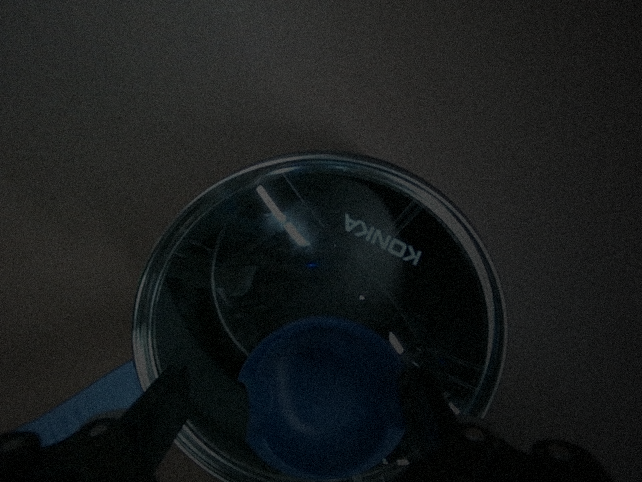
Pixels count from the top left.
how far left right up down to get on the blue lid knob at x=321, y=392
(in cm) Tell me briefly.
About 0.9 cm right and 0.7 cm up.
